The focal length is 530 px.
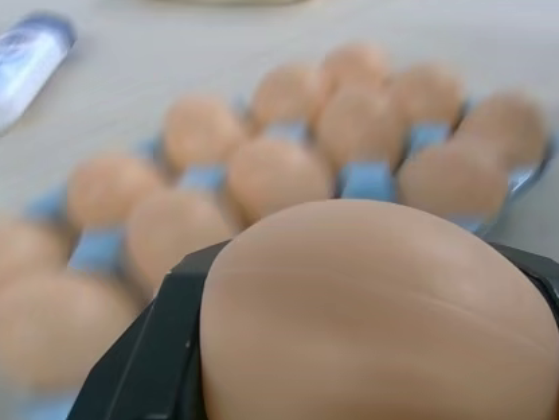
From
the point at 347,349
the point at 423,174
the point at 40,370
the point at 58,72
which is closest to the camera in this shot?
the point at 347,349

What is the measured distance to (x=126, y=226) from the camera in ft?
0.611

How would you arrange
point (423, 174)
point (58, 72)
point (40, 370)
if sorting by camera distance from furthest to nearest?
point (58, 72)
point (423, 174)
point (40, 370)

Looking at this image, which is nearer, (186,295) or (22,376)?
(186,295)

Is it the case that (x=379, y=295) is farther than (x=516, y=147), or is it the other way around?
(x=516, y=147)

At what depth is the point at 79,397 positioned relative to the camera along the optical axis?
62mm

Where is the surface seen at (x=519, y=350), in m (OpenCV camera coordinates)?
(0.028, 0.016, 0.059)

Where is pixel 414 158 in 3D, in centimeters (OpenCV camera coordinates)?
(5.5, -2.1, 21.2)

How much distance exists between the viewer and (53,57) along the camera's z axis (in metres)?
0.377

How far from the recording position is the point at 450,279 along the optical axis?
2.42 inches

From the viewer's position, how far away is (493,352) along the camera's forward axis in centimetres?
5.8

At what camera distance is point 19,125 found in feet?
1.160

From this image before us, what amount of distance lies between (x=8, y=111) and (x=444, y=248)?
333 mm

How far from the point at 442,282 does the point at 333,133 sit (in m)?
0.173

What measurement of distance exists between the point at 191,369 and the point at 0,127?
0.326 meters

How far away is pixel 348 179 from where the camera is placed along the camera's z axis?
212 mm

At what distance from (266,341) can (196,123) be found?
176mm

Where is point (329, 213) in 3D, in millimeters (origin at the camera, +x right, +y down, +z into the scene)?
(7, 0, 71)

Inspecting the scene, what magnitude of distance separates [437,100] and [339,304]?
204mm

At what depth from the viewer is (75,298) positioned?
0.522 ft

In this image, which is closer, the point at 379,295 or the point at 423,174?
the point at 379,295

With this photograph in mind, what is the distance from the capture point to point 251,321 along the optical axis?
63 millimetres

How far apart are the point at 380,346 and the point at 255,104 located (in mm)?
210
